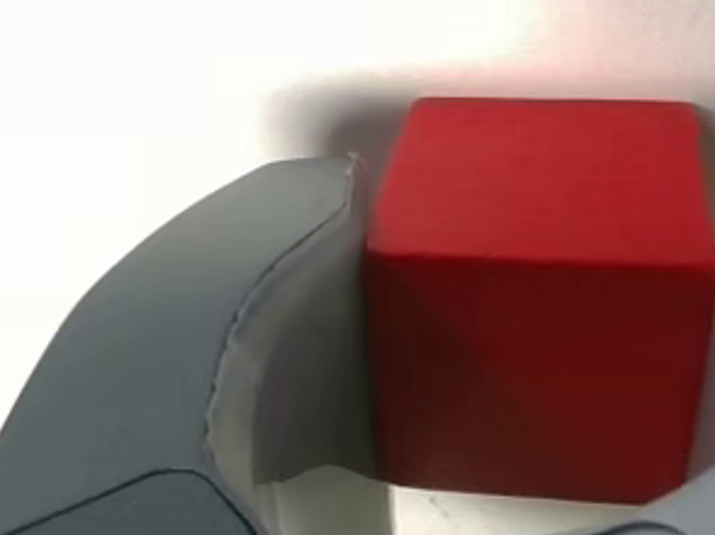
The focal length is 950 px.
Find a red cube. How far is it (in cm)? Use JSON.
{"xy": [541, 258], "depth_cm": 10.3}
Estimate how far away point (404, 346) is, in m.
0.11
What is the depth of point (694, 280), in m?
0.10
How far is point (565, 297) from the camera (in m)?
0.10
